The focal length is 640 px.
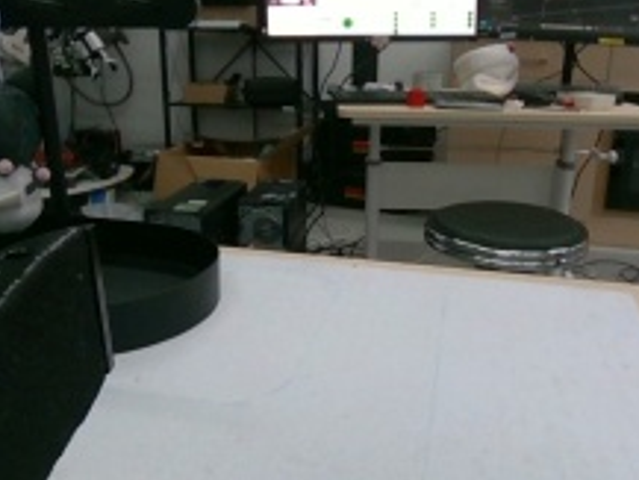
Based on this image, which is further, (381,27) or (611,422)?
(381,27)

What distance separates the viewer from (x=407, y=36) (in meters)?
1.745

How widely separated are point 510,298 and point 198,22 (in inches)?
117.93

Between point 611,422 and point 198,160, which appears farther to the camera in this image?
point 198,160

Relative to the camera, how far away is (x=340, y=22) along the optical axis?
5.711 ft

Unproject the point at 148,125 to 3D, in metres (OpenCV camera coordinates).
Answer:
(-0.918, -0.620, 3.458)

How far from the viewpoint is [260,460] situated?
26.8 cm

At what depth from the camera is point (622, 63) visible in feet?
7.612

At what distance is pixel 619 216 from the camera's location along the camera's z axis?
2.505 m

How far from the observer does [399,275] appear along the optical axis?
1.539 ft

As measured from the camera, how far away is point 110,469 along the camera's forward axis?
262 mm

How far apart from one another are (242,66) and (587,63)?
175.1cm

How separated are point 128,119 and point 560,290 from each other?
10.909 feet

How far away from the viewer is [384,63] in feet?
10.079

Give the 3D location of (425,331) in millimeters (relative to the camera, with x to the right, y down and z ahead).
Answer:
(63, 54, 382)

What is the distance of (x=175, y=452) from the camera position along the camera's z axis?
0.273 meters

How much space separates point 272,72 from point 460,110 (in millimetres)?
2033

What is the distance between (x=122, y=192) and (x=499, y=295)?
3047 mm

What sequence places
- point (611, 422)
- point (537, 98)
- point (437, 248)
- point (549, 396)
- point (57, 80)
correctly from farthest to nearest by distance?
point (57, 80)
point (537, 98)
point (437, 248)
point (549, 396)
point (611, 422)

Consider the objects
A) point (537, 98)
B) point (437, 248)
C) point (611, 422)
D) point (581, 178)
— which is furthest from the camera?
point (581, 178)

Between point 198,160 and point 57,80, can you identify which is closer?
point 198,160

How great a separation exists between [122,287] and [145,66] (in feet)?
10.387

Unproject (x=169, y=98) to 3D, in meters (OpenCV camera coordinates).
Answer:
(-0.738, -0.697, 3.153)
